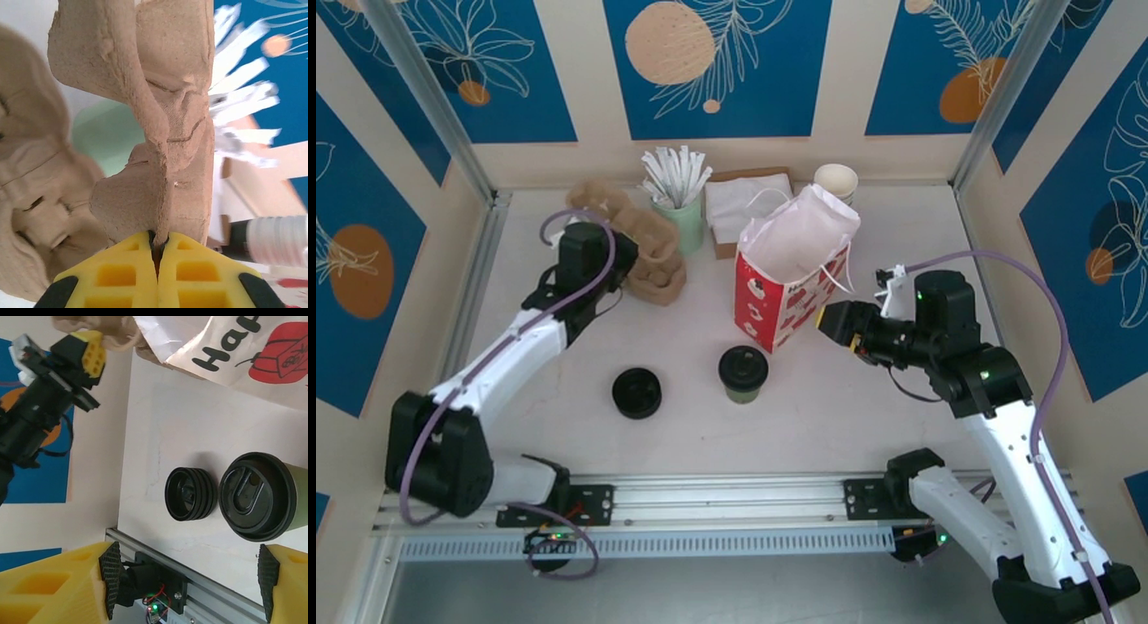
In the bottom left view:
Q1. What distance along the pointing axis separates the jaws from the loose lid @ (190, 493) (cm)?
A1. 32.3 cm

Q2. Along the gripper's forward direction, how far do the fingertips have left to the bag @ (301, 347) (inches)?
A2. 4.2 in

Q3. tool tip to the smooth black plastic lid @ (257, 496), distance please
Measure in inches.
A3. 7.1 in

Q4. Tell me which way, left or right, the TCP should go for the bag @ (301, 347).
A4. right

